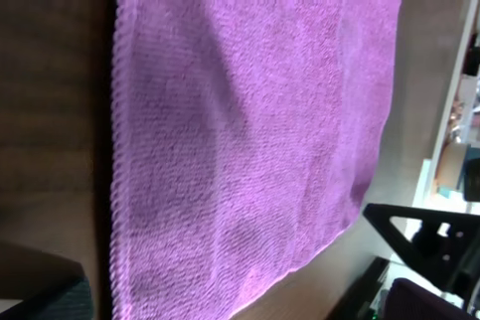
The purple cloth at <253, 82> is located 8.6 cm from the end effector's fingertips.
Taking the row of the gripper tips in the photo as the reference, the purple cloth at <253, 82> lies above it.
